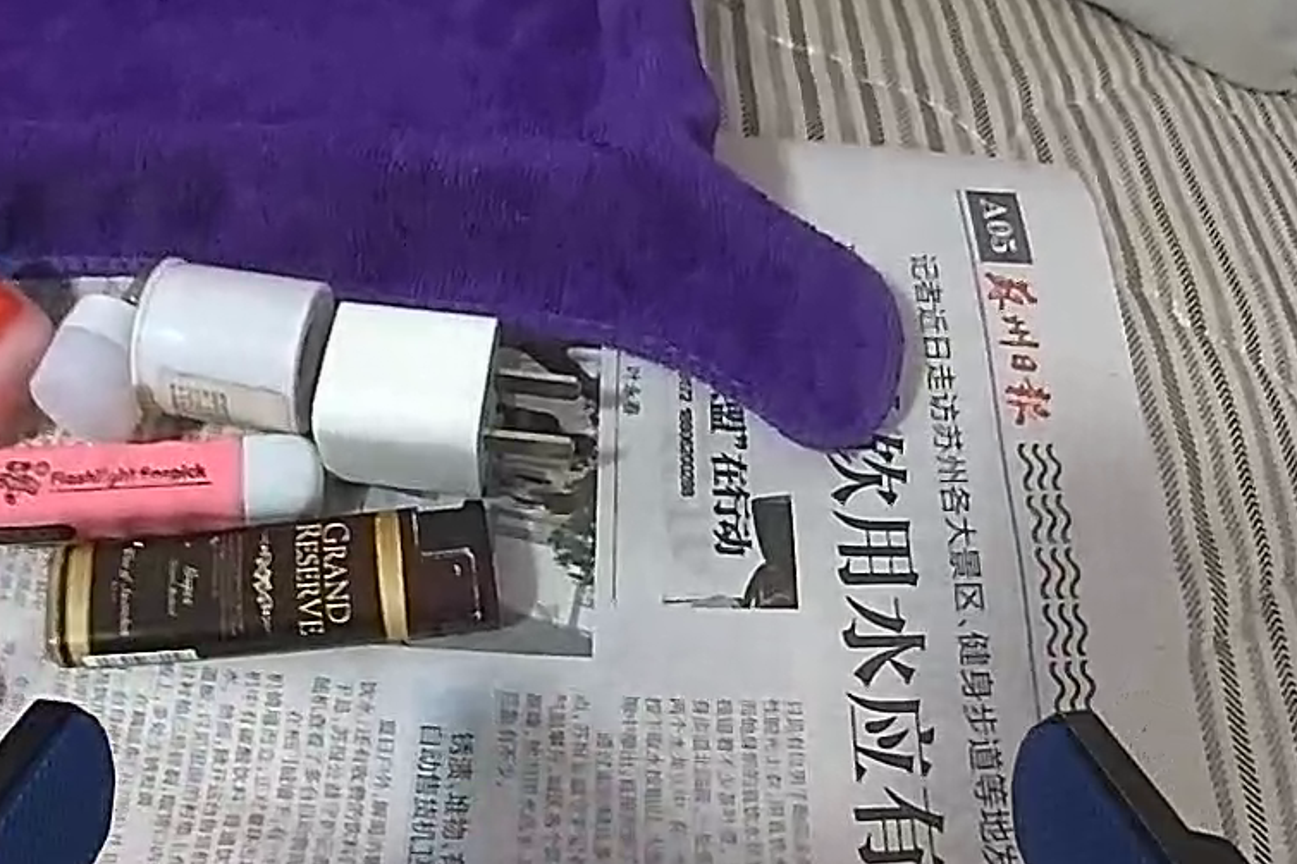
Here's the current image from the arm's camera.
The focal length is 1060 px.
Considering only the image's vertical axis, the way the dark bottle @ x=276, y=592 lies from the white bottle @ x=224, y=341 is down.
The way the white plug adapter @ x=411, y=393 must go, vertically in the frame, to land at the dark bottle @ x=276, y=592 is down.
To be horizontally centred in the photo, the white bottle @ x=224, y=341 would need to move right.
